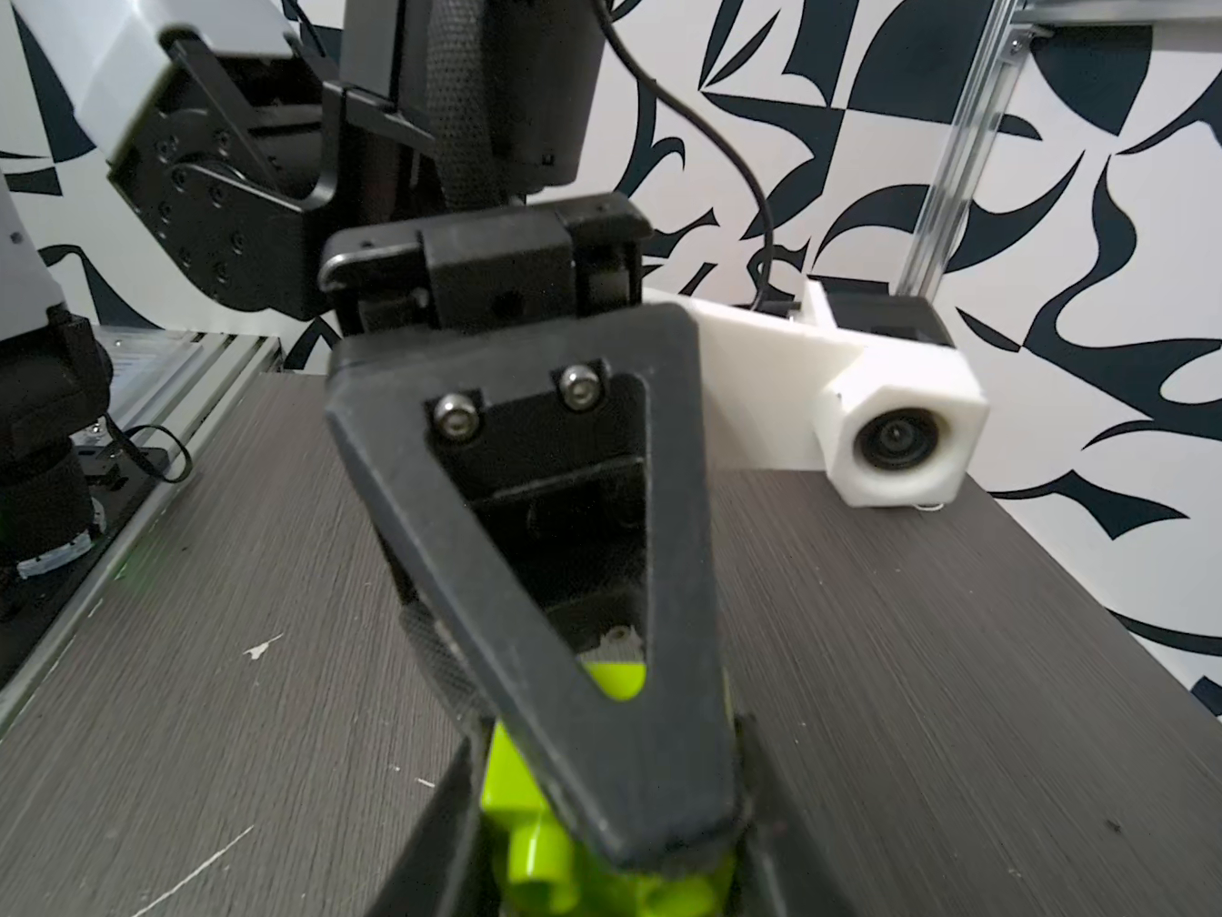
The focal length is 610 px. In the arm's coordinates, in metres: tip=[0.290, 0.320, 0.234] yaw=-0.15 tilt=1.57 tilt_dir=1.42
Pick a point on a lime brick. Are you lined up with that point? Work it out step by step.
Lime brick: at (528, 850)
Spot straight below the gripper: (629, 748)
Gap right in the picture ≈ -0.013 m
Gap up in the picture ≈ -0.022 m
Picture right, in the arm's axes = (cos(yaw), sin(yaw)) = (cos(-0.15), sin(-0.15)) = (0.989, -0.149)
Picture up, in the arm's axes = (-sin(yaw), cos(yaw)) = (0.149, 0.989)
Move = gap right · picture right + gap up · picture up = -0.013 · (0.989, -0.149) + (-0.022) · (0.149, 0.989) = (-0.016, -0.020) m
New position = tip + move = (0.290, 0.320) + (-0.016, -0.020) = (0.274, 0.300) m
Length of the move = √((-0.016)² + (-0.020)²) = 0.026 m
Lined up (within 0.02 m)? 0.026 ≥ 0.02, so no
